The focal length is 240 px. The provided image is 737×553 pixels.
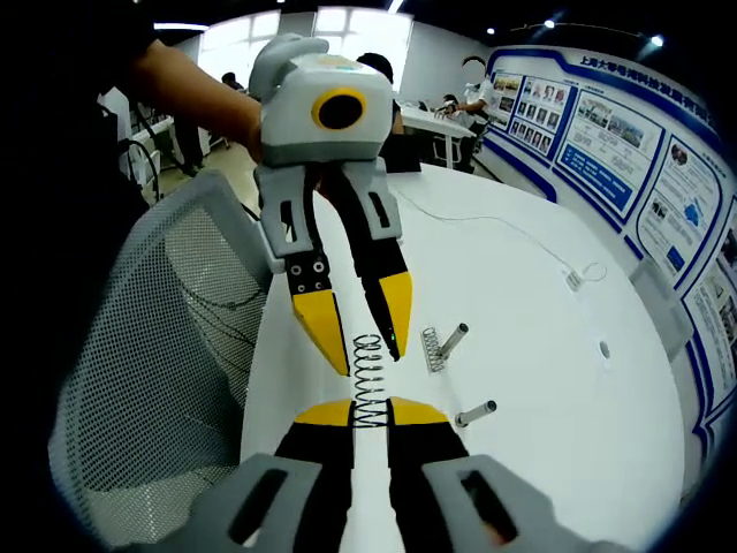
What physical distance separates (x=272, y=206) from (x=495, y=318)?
31.9cm

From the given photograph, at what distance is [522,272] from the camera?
16.02 inches

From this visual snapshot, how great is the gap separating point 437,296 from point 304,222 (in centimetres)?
24.3

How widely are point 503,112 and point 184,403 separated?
170.10 inches

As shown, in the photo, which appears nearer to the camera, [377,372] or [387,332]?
[387,332]

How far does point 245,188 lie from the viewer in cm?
201.4

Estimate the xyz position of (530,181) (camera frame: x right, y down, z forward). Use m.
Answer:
(2.034, -1.345, 2.444)

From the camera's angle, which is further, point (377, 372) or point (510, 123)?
point (510, 123)

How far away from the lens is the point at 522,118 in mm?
2264

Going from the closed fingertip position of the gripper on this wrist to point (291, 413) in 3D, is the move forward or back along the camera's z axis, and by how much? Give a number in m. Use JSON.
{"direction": "forward", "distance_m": 0.076}

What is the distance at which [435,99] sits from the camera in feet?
10.752

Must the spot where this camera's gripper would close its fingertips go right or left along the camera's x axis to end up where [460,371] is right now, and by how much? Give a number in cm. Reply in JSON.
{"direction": "right", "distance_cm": 9.7}

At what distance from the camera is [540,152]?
212.0 centimetres

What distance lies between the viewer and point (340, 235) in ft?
1.283

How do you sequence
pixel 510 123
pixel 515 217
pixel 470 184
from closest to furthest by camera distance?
pixel 515 217 → pixel 470 184 → pixel 510 123

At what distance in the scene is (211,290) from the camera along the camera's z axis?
238 millimetres

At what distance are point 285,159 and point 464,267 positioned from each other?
33.6 cm

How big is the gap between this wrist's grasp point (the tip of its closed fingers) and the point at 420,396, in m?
0.129

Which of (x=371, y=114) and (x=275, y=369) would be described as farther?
(x=275, y=369)

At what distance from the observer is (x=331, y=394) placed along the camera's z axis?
22.1cm

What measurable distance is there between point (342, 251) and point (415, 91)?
4454 millimetres

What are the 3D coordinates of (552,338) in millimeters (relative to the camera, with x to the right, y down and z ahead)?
(291, 85, 308)

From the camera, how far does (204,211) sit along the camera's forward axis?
219mm

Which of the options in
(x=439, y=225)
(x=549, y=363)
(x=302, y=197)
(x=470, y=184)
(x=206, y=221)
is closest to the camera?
(x=302, y=197)

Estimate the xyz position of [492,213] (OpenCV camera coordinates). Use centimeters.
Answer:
(30.9, -18.6, 55.4)

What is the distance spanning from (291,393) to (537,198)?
1.034 meters

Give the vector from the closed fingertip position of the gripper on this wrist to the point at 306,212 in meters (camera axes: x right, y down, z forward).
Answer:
(-0.043, -0.105, 0.009)
